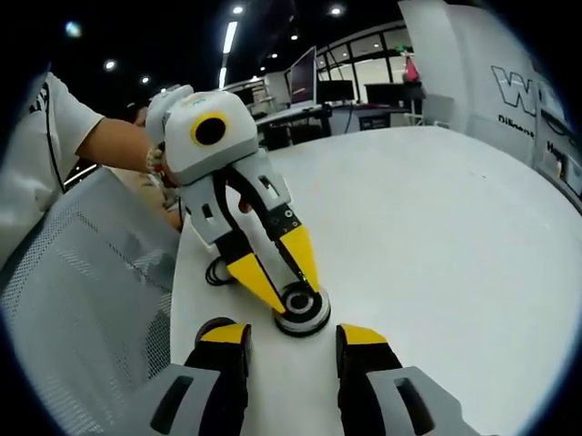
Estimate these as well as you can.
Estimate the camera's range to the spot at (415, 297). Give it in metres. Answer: 0.128
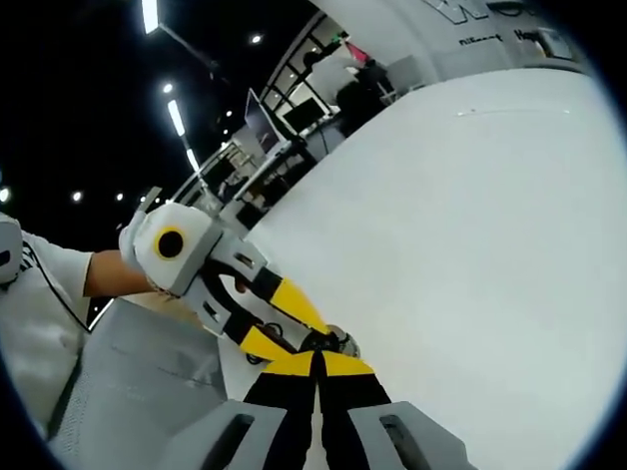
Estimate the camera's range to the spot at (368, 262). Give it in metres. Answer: 0.189
